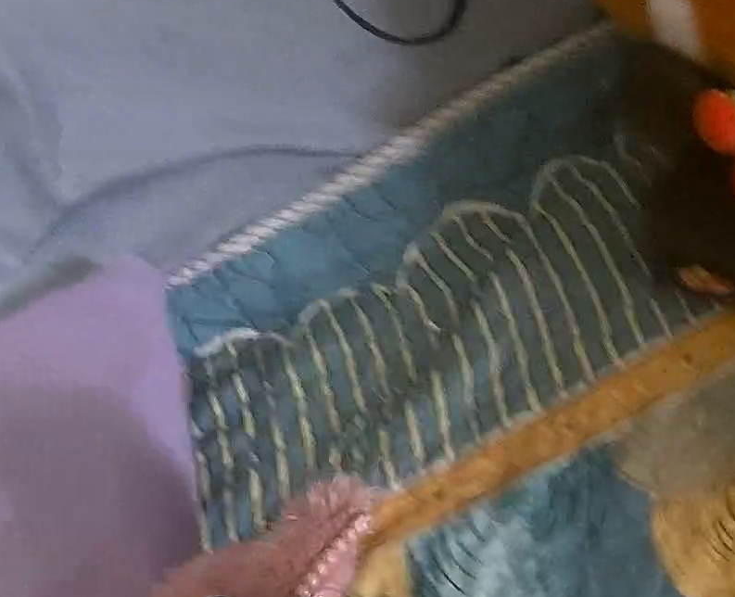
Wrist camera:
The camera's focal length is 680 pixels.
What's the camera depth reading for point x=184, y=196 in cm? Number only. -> 35.6
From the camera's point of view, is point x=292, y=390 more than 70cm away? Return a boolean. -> False
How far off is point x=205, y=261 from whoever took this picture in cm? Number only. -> 37.3
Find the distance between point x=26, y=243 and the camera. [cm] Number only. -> 32.9
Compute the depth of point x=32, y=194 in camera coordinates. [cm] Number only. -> 32.3
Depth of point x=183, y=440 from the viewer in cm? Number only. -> 29.1
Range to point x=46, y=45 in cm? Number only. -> 28.5
